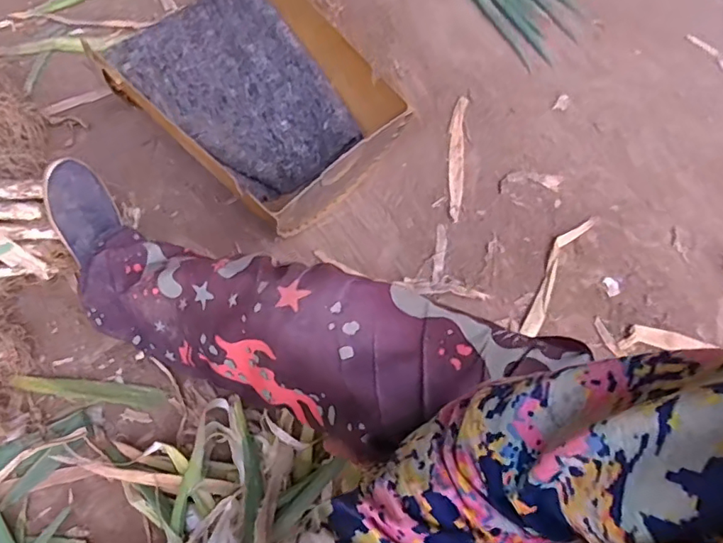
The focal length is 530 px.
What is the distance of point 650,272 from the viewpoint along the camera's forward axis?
0.904m

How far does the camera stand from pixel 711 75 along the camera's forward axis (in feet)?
3.631

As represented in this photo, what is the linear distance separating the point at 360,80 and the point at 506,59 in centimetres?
34.1

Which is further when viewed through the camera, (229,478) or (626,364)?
(229,478)

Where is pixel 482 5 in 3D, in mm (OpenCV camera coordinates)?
(203, -471, 1080)

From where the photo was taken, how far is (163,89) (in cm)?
84.7

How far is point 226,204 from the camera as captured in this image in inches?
32.53

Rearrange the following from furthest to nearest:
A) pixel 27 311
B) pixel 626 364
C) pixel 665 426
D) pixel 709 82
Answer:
1. pixel 709 82
2. pixel 27 311
3. pixel 626 364
4. pixel 665 426

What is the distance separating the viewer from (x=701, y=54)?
3.689ft

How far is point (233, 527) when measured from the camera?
57.1 centimetres

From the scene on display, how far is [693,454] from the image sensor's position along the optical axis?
19.6cm

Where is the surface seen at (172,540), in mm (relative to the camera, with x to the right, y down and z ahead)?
(-232, 330, 578)

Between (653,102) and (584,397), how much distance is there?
94.2cm

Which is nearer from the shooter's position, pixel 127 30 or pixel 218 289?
pixel 218 289

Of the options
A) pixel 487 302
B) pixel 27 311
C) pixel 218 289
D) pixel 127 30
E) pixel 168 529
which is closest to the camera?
pixel 218 289

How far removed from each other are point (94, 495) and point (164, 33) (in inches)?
30.05

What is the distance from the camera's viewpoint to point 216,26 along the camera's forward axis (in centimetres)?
91.5

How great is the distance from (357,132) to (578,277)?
0.407 metres

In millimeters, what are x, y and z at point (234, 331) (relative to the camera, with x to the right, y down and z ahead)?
(-121, 58, 478)

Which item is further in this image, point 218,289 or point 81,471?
point 81,471

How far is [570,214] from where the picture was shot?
93.6 cm

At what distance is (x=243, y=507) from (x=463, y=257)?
19.78 inches

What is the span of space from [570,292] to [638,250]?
0.142 metres
